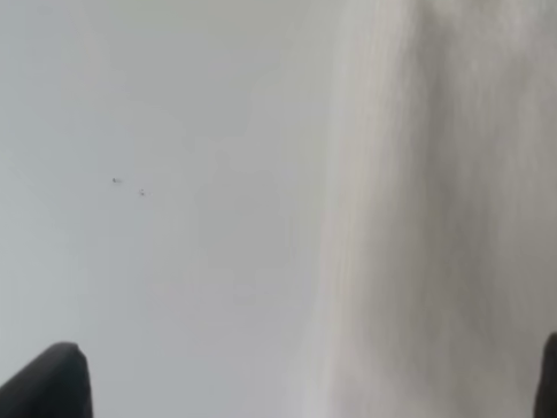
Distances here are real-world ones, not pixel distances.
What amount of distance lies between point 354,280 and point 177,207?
0.063 meters

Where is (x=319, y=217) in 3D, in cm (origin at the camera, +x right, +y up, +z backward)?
(1.4, -0.3, -22.9)

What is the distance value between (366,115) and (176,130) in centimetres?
6.3

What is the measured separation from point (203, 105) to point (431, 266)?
9.1 centimetres

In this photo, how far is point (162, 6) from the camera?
232mm

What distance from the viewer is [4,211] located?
0.232 meters

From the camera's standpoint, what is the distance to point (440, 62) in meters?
0.225

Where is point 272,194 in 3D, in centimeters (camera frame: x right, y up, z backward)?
(-0.2, 0.5, -23.2)

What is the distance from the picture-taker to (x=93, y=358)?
0.231 metres

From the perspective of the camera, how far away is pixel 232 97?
23.0 centimetres

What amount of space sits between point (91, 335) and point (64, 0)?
0.366 feet

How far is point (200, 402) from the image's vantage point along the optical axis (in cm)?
23.1

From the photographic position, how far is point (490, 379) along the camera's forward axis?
224mm

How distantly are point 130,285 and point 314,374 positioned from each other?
0.067m

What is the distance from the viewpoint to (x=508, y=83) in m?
0.224

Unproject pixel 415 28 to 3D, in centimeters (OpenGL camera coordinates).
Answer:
(4.4, 5.9, -22.5)

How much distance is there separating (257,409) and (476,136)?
113 mm

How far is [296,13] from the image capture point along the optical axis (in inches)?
9.10
